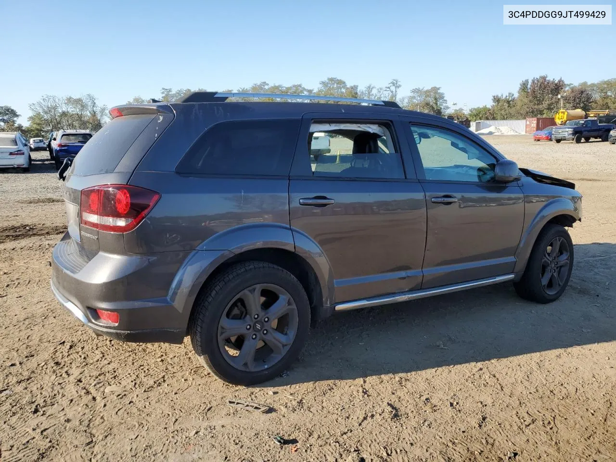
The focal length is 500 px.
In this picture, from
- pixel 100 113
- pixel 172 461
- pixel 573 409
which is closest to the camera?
pixel 172 461

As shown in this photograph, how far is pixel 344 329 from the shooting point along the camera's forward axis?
14.3 feet

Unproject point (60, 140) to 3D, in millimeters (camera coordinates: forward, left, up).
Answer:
(20422, 10101, 3688)

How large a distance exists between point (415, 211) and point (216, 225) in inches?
64.9

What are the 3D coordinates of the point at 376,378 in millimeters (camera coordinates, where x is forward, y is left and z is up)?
(3521, -483, -1040)

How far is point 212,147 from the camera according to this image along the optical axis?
3.29m

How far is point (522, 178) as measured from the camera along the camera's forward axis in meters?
4.76

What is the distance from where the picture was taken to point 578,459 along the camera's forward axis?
8.87 feet

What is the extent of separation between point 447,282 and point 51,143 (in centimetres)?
2567

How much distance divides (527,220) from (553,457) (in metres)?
2.54

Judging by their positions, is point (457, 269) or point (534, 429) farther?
point (457, 269)

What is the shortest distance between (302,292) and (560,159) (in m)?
23.5

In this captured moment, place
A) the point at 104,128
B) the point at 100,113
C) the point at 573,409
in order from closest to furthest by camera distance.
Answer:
the point at 573,409, the point at 104,128, the point at 100,113

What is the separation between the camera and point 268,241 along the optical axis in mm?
3305

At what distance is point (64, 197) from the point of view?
3682 mm

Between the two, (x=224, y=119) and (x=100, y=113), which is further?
(x=100, y=113)

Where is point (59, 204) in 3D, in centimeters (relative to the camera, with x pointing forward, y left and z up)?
(1142, 568, 60)

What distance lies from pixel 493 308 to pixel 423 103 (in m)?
69.2

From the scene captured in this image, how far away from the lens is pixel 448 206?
13.6ft

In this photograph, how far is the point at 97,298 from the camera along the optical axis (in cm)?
302

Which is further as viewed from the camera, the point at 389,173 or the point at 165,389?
the point at 389,173

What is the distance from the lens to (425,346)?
159 inches

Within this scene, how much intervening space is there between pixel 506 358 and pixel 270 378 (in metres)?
1.83
